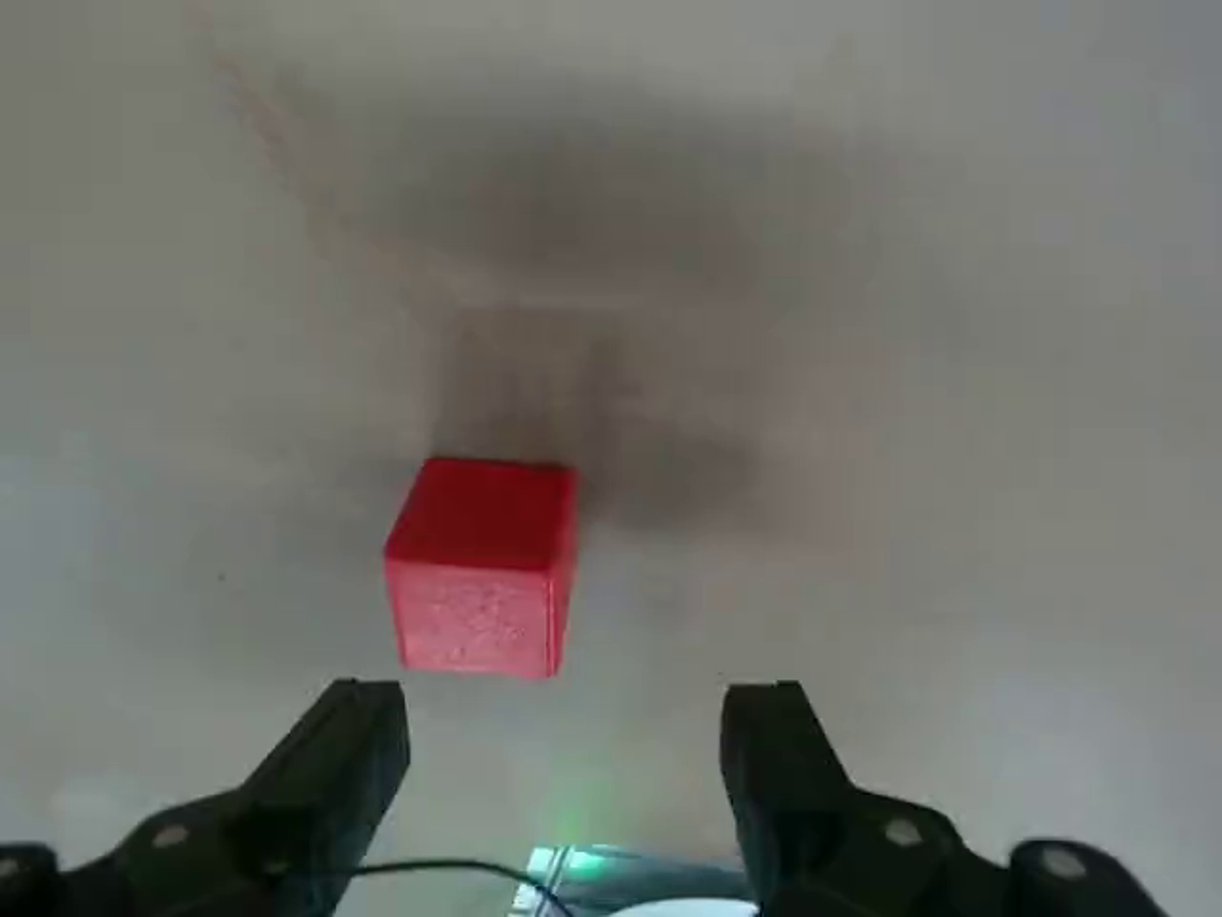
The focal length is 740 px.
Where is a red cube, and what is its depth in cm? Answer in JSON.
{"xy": [482, 545], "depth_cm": 20.6}
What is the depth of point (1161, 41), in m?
0.167
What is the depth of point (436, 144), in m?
0.186
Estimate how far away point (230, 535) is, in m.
0.265
